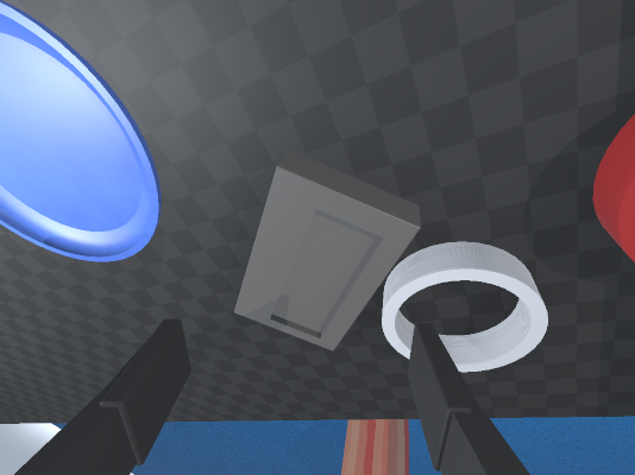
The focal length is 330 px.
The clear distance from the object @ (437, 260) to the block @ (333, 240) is 0.9 cm.
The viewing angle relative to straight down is 38 degrees.
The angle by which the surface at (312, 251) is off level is 0 degrees.
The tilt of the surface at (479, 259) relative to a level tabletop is 90 degrees.
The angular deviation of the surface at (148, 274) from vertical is 90 degrees.
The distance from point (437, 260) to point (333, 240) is 5.8 cm.
